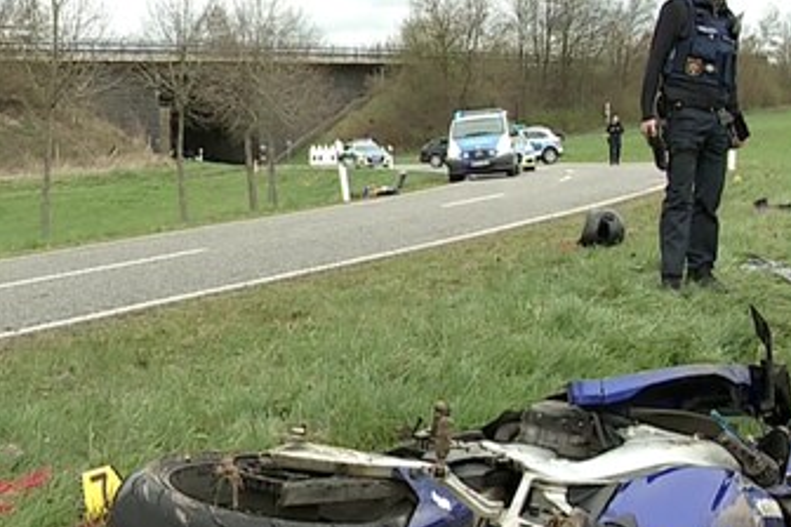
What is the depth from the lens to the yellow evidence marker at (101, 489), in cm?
396.3
